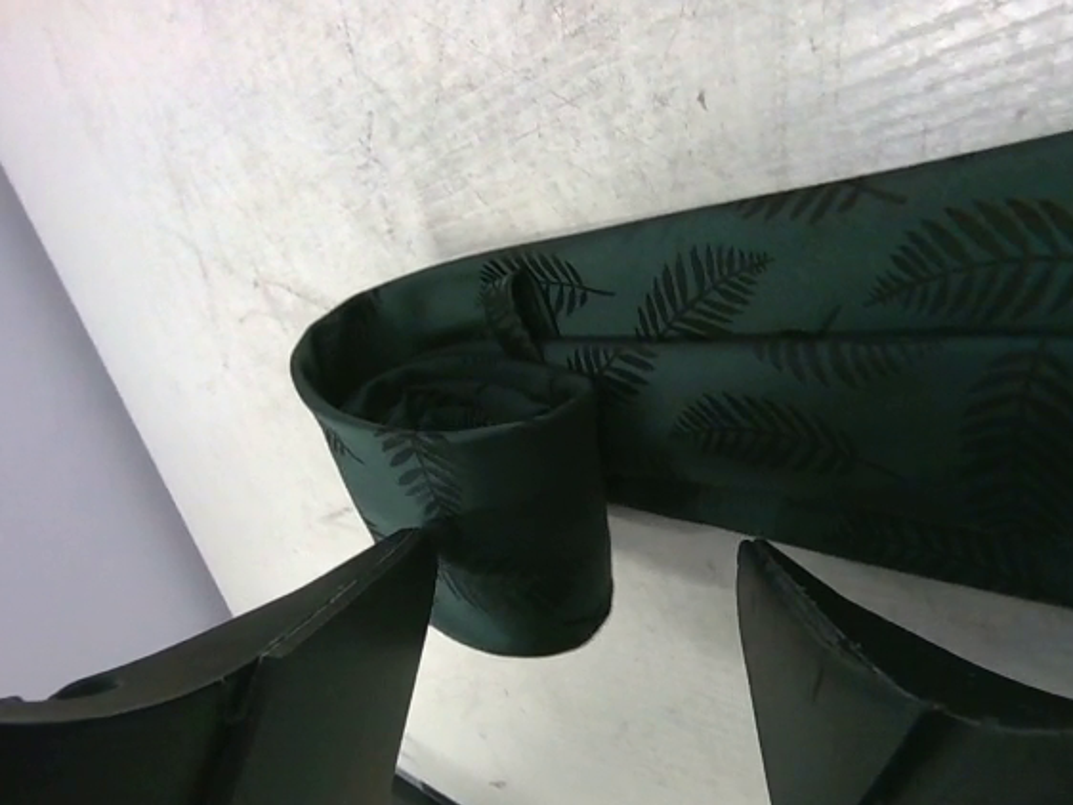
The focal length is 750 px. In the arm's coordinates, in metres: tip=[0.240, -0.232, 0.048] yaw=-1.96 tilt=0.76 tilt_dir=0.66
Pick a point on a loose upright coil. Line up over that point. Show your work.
Loose upright coil: pixel (487, 487)
Where the gripper would land: (663, 496)
Offset right in the picture ≈ -0.011 m
Offset up in the picture ≈ 0.016 m
Picture right, in the arm's axes = (cos(yaw), sin(yaw)) = (cos(-1.96), sin(-1.96)) = (-0.379, -0.925)
Picture up, in the arm's axes = (-sin(yaw), cos(yaw)) = (0.925, -0.379)
Move = offset right × picture right + offset up × picture up = -0.011 × (-0.379, -0.925) + 0.016 × (0.925, -0.379) = (0.019, 0.004) m
Target = tip + move = (0.240, -0.232) + (0.019, 0.004) = (0.259, -0.228) m
Length of the move = √(0.019² + 0.004²) = 0.019 m
Lined up to begin with (within 0.02 m)? 0.019 < 0.02, so yes
